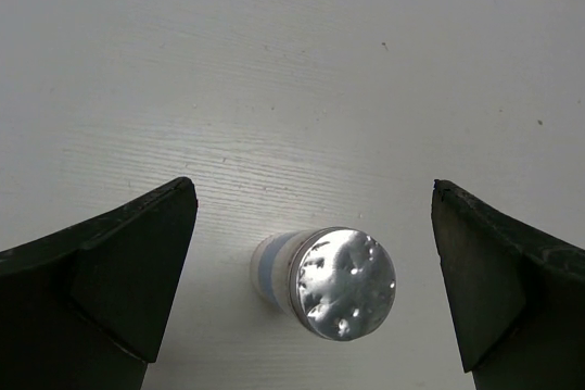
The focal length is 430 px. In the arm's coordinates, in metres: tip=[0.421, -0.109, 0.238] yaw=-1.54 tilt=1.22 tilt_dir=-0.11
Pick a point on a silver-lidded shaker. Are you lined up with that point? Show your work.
Silver-lidded shaker: at (335, 282)
Going straight down, the gripper lands at: (228, 236)
Error right in the picture ≈ 0.037 m
Error up in the picture ≈ -0.033 m
Picture right, in the arm's axes = (cos(yaw), sin(yaw)) = (cos(-1.54), sin(-1.54)) = (0.031, -1.000)
Picture up, in the arm's axes = (-sin(yaw), cos(yaw)) = (1.000, 0.031)
Move = error right × picture right + error up × picture up = 0.037 × (0.031, -1.000) + (-0.033) × (1.000, 0.031) = (-0.032, -0.038) m
New position = tip + move = (0.421, -0.109) + (-0.032, -0.038) = (0.389, -0.147) m
Length of the move = √((-0.032)² + (-0.038)²) = 0.050 m
Lined up (within 0.02 m)? 0.050 ≥ 0.02, so no
